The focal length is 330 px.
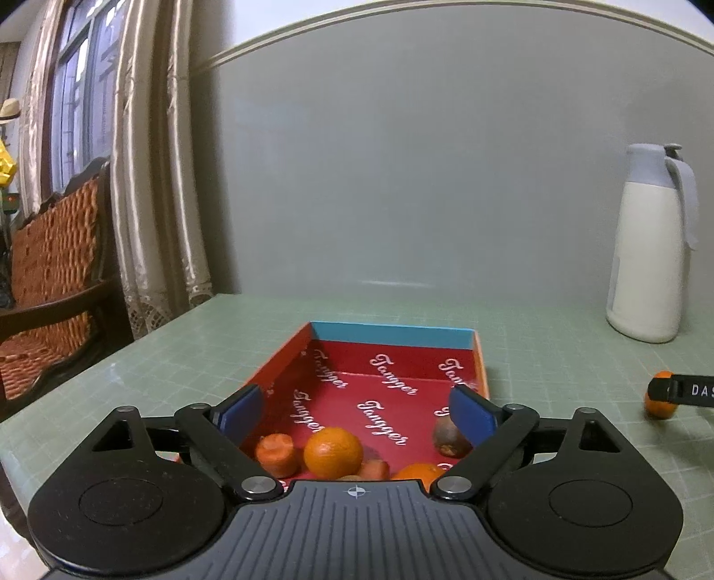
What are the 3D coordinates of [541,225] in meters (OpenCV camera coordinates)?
(0.289, -0.130, 0.452)

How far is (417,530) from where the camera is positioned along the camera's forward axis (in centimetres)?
4.8

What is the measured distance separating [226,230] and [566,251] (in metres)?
0.66

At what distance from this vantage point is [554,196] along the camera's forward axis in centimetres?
42.9

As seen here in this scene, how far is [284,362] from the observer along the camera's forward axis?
0.29m

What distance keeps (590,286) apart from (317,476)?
49.7cm

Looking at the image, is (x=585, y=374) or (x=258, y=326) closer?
(x=585, y=374)

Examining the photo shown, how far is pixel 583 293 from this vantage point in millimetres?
454

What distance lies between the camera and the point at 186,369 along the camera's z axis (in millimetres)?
365

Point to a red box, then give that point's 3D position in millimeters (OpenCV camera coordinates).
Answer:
(393, 357), at (37, 48, 325)

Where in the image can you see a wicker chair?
(49, 268)

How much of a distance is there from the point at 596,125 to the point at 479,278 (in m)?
0.33

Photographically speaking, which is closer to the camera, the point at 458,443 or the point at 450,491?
the point at 450,491

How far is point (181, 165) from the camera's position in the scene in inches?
22.64

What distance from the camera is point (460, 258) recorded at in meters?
0.52

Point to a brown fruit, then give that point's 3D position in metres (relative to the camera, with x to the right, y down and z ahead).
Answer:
(449, 435), at (0.066, 0.089, 0.217)

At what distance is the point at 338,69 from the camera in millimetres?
483

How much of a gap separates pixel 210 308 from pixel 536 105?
2.137ft

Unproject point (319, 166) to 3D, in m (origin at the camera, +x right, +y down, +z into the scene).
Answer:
(-0.065, -0.254, 0.557)
